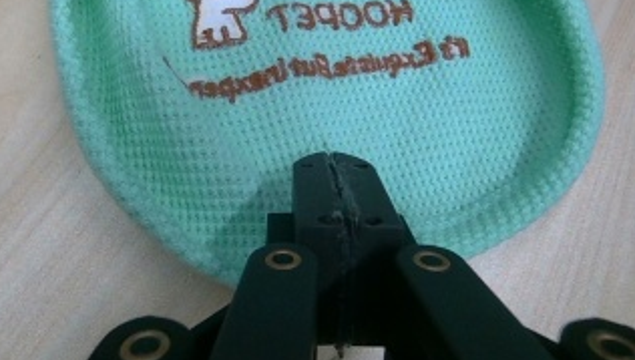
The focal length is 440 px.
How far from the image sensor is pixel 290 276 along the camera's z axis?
68mm

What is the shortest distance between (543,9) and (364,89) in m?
0.065

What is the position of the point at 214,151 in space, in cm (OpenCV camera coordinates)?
(-2.2, -0.6, 9.3)

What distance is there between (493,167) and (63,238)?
11.5 cm

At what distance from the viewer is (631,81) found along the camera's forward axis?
144 millimetres

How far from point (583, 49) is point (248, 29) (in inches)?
3.94

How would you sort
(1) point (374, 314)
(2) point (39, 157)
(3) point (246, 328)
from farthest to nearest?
(2) point (39, 157) > (1) point (374, 314) > (3) point (246, 328)

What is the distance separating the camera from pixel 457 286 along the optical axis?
0.218 feet

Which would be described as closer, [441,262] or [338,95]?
[441,262]

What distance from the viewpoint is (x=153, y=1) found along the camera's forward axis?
0.114m

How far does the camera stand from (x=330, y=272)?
7.8 centimetres

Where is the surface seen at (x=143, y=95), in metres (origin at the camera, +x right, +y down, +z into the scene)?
(-0.038, -0.019, 0.093)

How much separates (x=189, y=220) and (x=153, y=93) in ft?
0.094

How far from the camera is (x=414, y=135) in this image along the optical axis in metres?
0.122

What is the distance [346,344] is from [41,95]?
100 millimetres

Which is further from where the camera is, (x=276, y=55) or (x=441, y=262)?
(x=276, y=55)

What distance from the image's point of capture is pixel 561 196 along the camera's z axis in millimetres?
125

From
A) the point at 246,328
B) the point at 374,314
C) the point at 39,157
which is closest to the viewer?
the point at 246,328

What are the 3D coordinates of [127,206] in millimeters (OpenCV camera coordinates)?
(-47, 7, 106)

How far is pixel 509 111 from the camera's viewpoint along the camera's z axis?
5.18 inches

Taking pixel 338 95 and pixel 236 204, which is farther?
pixel 338 95

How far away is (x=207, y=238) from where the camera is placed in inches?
3.57

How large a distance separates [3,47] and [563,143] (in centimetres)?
16.0
